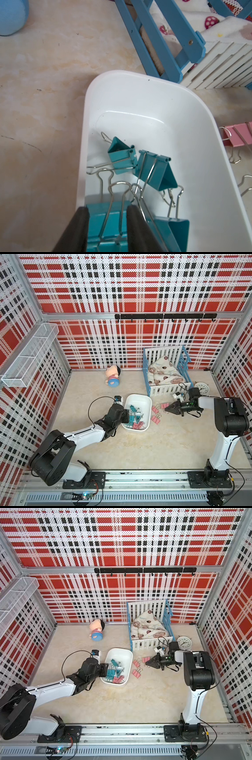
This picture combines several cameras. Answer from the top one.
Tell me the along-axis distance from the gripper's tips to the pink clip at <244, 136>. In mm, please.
About 141 mm, forward only.
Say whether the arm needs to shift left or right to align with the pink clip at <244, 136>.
Right, as far as I can tell.
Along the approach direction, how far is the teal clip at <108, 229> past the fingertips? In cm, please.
Looks like 3.0 cm.
